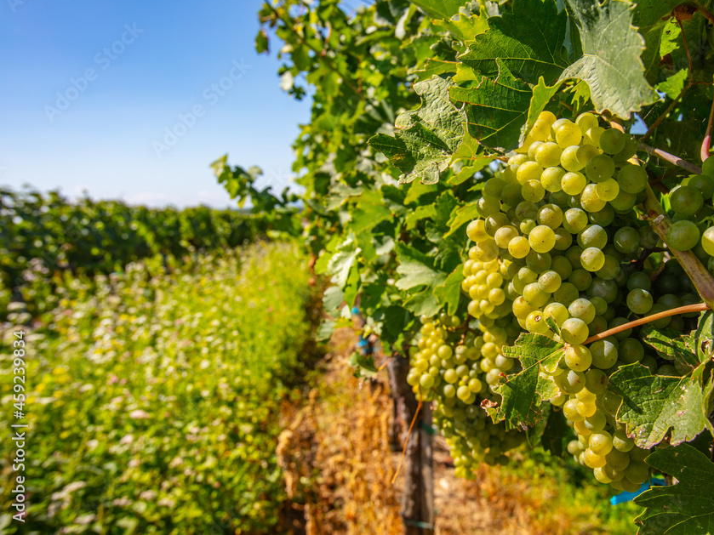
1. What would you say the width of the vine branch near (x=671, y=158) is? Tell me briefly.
Approximately 0.4 cm.
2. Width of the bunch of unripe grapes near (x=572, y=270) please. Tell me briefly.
9.3 cm
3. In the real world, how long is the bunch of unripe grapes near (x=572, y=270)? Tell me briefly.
Roughly 17.7 cm at its longest.
